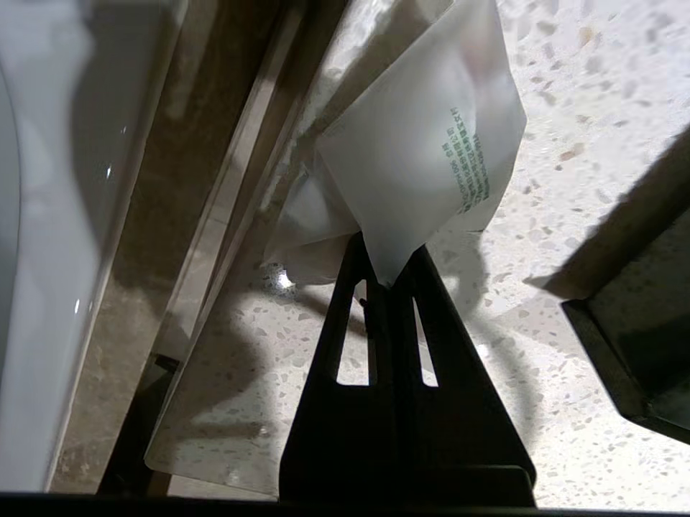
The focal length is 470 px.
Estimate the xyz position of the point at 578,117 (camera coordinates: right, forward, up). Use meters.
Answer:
(0.063, 0.126, 0.038)

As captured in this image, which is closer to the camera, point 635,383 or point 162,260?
point 635,383

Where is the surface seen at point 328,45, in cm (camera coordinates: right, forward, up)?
(-0.4, 11.3, 5.2)

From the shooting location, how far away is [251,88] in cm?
12.8

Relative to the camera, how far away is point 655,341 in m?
0.130

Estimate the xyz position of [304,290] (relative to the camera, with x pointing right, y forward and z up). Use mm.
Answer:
(-13, 150, -10)

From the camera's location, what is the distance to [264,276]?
0.482ft

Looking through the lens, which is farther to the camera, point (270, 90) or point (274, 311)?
point (274, 311)

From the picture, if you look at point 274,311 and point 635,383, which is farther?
point 274,311

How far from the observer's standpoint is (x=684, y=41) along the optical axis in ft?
0.385

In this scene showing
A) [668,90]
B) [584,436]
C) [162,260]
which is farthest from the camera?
[584,436]

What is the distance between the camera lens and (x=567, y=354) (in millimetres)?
175

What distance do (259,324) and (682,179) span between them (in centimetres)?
13.9

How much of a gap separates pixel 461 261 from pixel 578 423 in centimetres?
10.9

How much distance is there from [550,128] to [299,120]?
0.068 metres

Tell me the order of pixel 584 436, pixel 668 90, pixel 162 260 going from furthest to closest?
pixel 584 436 > pixel 162 260 > pixel 668 90

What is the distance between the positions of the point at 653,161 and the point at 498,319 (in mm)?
68

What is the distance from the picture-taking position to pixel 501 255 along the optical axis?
148 mm

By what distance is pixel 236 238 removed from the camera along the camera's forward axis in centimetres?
14.3

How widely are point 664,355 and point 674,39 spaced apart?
0.272 ft

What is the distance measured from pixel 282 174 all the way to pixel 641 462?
0.220m

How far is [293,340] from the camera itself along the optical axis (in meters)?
0.162

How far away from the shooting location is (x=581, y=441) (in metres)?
0.207
